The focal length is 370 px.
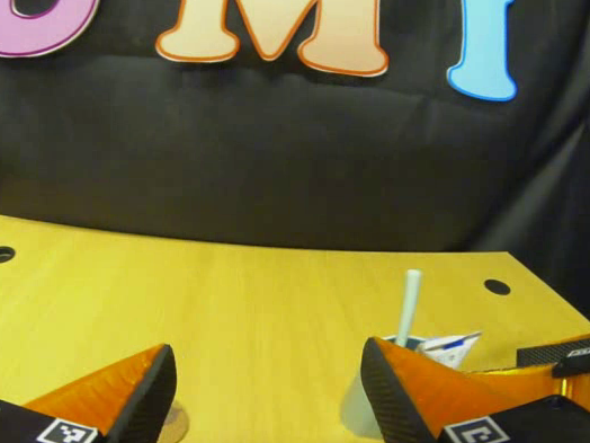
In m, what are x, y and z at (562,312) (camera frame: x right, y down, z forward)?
(0.514, 0.210, 0.531)

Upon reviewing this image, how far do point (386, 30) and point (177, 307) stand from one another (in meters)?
0.562

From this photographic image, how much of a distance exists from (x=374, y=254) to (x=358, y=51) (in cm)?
41.1

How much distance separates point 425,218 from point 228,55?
1.556 ft

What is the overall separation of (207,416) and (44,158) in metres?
0.482

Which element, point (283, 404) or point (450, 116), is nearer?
point (283, 404)

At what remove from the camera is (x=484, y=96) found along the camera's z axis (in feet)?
1.824

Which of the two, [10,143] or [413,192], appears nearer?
[10,143]

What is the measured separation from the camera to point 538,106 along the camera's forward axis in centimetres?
58.7

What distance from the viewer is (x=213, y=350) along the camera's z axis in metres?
0.377

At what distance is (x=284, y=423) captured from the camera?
0.979 ft

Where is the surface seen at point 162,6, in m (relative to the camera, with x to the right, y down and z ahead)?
(-0.184, -0.344, 0.399)

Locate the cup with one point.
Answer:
(357, 413)

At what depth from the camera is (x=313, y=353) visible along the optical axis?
40.1cm

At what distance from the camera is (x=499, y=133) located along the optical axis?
0.596 m

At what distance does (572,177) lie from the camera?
0.664 metres

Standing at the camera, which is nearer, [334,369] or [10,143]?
[334,369]

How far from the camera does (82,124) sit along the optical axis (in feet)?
1.495
